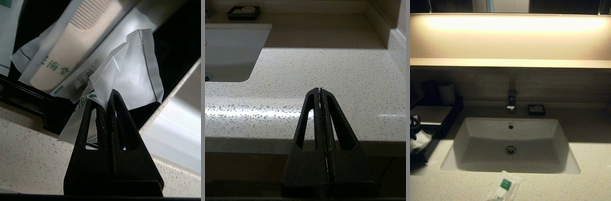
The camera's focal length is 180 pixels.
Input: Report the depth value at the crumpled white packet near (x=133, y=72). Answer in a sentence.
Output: The camera sees the crumpled white packet near (x=133, y=72) at a depth of 13.1 centimeters.
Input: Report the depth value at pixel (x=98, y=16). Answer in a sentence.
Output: The camera sees pixel (x=98, y=16) at a depth of 13.4 centimeters.
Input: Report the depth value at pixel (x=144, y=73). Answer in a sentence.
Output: The camera sees pixel (x=144, y=73) at a depth of 13.3 centimeters.
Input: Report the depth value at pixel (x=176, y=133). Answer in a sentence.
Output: The camera sees pixel (x=176, y=133) at a depth of 41.6 centimeters.
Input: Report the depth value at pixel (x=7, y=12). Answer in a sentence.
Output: The camera sees pixel (x=7, y=12) at a depth of 12.9 centimeters.
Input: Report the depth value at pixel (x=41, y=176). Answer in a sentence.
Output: The camera sees pixel (x=41, y=176) at a depth of 24.0 centimeters.
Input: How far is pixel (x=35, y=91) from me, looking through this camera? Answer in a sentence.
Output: Measured from the camera, pixel (x=35, y=91) is 16.5 centimeters away.
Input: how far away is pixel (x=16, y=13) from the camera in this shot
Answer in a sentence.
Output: Pixel (x=16, y=13) is at a depth of 13.2 centimeters.
